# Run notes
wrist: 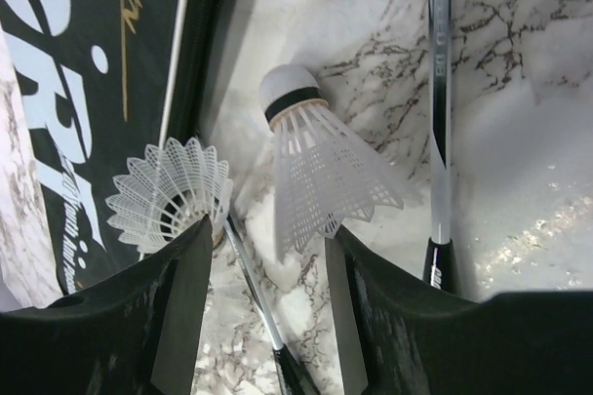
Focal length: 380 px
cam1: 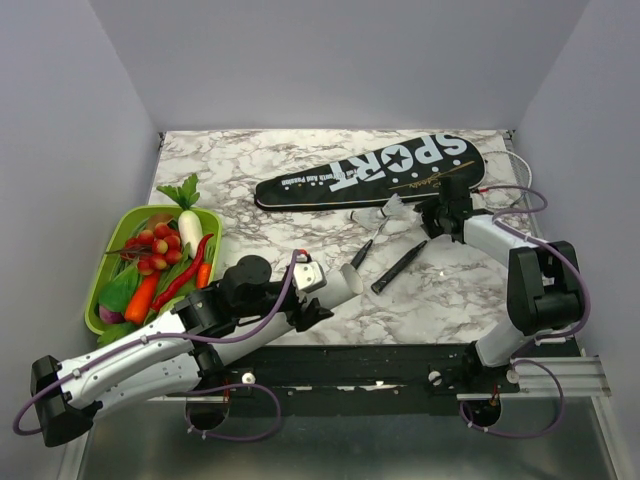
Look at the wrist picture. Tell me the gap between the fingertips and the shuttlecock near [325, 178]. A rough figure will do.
3 cm
